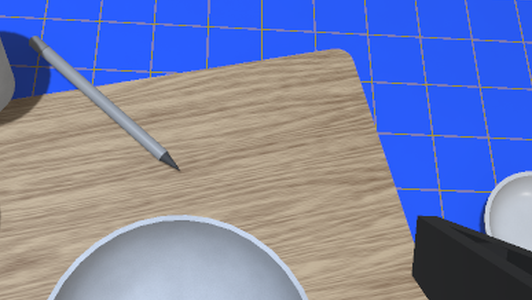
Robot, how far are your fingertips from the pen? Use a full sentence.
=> The distance separating the pen from the fingertips is 11.3 in.
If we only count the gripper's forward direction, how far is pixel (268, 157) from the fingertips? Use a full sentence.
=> For the fingertips to be even with pixel (268, 157), the arm must advance 10.6 in.
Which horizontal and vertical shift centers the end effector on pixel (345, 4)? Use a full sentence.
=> The end effector points straight at pixel (345, 4) after shifting 4.5 in right and 2.6 in up.
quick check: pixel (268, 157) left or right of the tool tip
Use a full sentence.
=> To reach pixel (268, 157), the hand has to go right.
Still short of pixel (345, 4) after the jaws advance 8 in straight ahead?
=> yes
